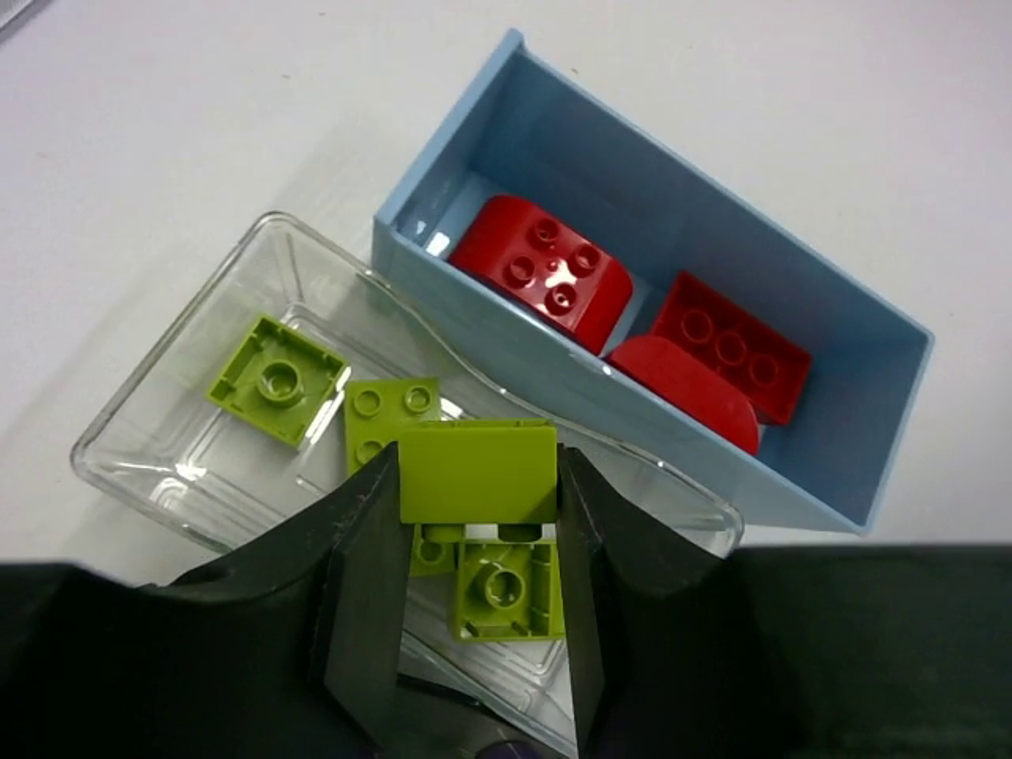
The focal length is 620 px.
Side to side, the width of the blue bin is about 8.6 cm.
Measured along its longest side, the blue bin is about 16.5 cm.
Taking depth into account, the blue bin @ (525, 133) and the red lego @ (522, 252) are 4.2 cm apart.
